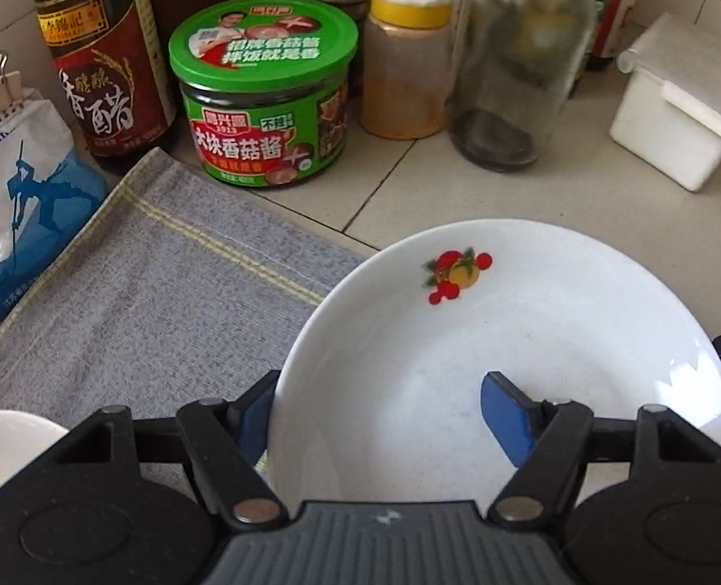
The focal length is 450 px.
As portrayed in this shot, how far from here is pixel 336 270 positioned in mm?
216

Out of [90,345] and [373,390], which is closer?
[373,390]

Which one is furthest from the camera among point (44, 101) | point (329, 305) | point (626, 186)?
point (626, 186)

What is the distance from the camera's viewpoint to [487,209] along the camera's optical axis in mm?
245

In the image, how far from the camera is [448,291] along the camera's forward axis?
0.169 metres

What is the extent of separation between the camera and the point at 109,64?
0.189m

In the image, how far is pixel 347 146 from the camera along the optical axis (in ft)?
0.887

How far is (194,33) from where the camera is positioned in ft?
0.662

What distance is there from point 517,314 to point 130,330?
0.577 ft

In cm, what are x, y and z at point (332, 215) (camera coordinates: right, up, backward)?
(-1.5, 4.1, -23.8)

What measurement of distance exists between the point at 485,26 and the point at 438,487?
0.213m

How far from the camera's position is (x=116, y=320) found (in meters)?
0.197

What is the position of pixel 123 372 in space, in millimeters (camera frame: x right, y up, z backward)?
(-110, -37, -183)

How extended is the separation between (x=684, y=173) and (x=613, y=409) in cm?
21.9

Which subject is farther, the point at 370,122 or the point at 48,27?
the point at 370,122

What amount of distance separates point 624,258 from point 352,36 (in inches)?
6.86

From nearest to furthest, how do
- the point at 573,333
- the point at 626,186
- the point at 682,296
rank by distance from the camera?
1. the point at 573,333
2. the point at 682,296
3. the point at 626,186

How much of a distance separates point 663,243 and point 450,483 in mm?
213

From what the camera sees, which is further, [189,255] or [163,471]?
[189,255]

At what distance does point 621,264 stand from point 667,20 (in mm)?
364

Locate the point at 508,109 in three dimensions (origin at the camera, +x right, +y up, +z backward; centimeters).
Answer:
(8.2, 10.2, -22.4)

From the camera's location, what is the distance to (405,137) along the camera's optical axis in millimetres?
272

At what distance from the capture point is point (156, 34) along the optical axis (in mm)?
209
